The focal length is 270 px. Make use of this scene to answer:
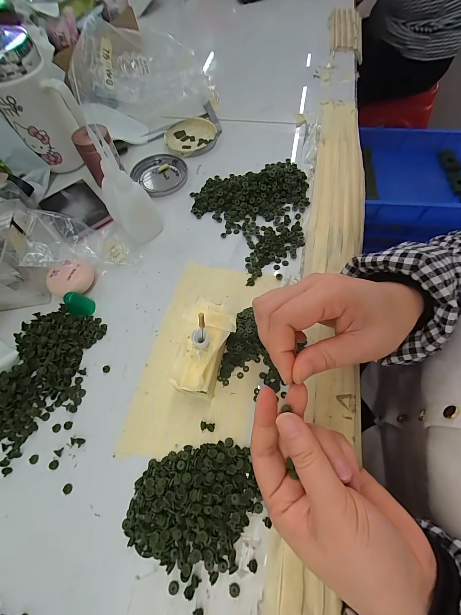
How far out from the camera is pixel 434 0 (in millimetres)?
780

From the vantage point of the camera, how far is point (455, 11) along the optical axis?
0.799 meters

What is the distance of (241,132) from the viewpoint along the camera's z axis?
1.431 ft

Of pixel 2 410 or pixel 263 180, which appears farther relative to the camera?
pixel 263 180

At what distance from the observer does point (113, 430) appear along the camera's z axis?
0.785 feet

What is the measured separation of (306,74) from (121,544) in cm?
152.0

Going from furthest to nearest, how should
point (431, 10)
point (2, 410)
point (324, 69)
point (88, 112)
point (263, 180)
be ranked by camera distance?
point (431, 10) → point (324, 69) → point (88, 112) → point (263, 180) → point (2, 410)

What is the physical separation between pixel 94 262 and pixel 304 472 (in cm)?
28.8

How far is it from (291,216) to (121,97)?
1.066ft

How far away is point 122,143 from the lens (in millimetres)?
412

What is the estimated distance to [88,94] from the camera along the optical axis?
0.409 meters

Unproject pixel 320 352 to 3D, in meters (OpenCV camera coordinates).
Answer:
(0.059, 0.029, 0.179)

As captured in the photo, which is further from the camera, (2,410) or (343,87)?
(343,87)

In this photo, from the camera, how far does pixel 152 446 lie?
23.1 cm

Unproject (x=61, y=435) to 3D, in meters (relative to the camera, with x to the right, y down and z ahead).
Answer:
(-0.148, 0.112, 0.239)

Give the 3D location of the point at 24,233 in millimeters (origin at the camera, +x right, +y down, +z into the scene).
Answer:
(-209, -75, 276)

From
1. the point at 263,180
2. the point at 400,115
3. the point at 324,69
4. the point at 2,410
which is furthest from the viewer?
the point at 400,115

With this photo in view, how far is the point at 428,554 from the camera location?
0.151 metres

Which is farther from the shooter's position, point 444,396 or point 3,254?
point 3,254

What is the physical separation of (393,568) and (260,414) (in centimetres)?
9.7

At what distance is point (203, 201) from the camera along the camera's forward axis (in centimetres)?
35.3

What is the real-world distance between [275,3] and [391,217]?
0.651 meters
